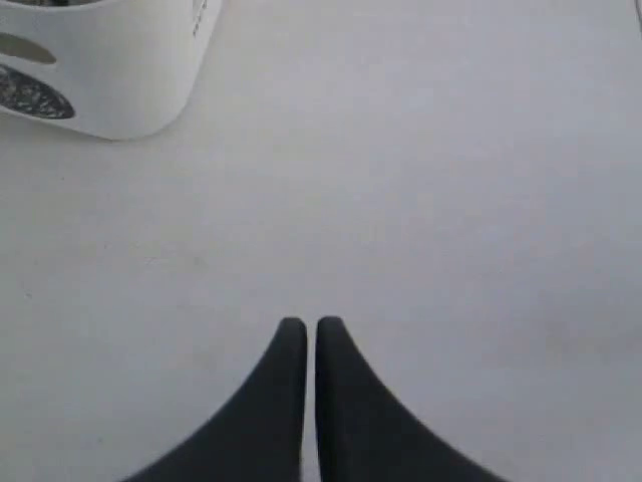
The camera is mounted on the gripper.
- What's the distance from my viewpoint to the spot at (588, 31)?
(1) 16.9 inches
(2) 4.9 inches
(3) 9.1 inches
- 1
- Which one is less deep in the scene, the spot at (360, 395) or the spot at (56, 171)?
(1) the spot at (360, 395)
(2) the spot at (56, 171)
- 1
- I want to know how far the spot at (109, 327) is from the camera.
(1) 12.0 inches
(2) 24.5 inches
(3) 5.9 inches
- 1
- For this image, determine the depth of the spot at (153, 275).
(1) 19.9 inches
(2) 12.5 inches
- 2
